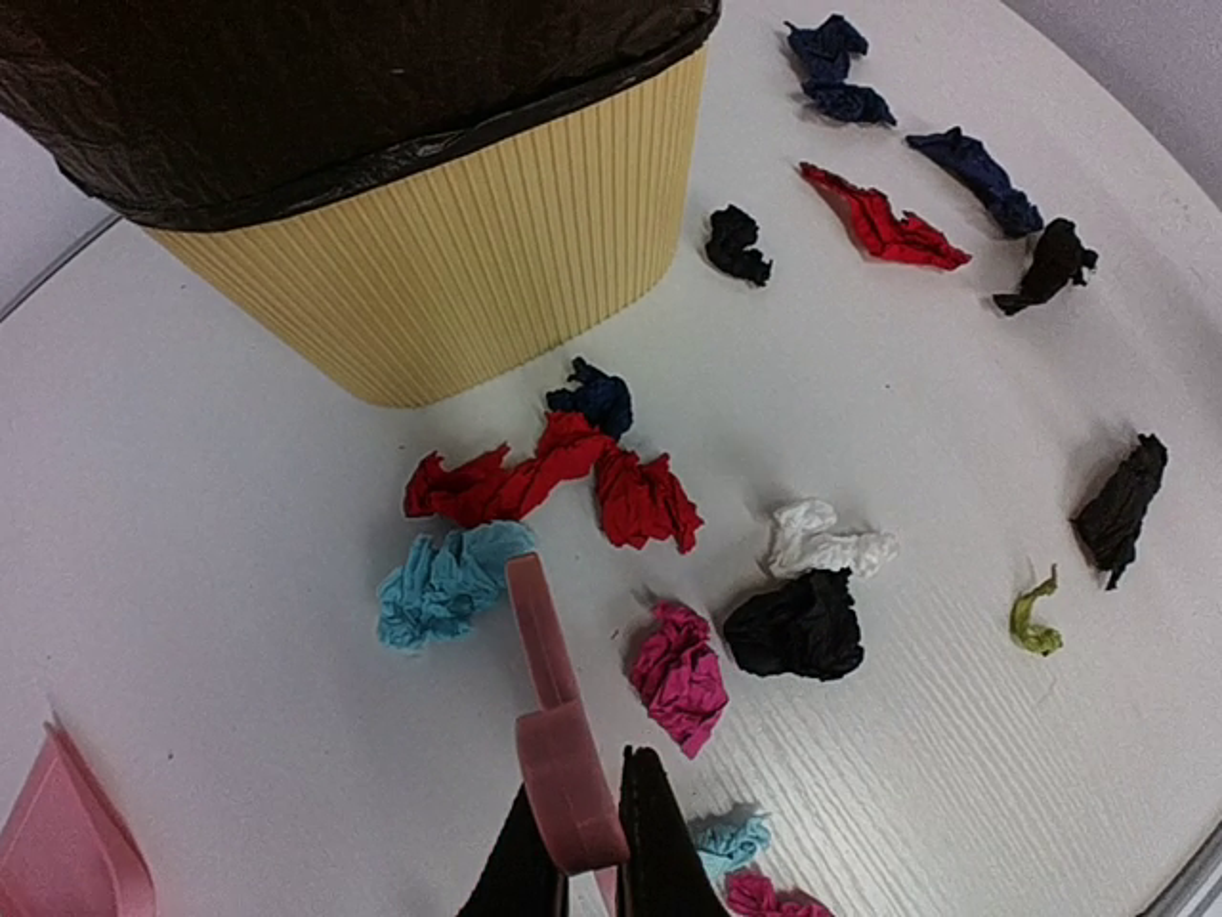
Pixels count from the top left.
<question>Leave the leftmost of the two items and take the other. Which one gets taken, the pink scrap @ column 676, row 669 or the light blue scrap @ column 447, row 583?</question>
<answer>the pink scrap</answer>
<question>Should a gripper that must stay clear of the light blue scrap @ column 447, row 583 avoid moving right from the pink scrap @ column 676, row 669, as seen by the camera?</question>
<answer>no</answer>
